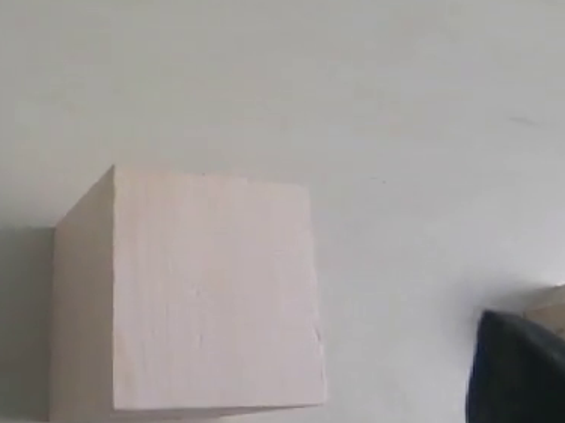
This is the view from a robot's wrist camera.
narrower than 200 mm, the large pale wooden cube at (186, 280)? Yes
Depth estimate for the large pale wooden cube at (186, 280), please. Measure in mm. 248 mm
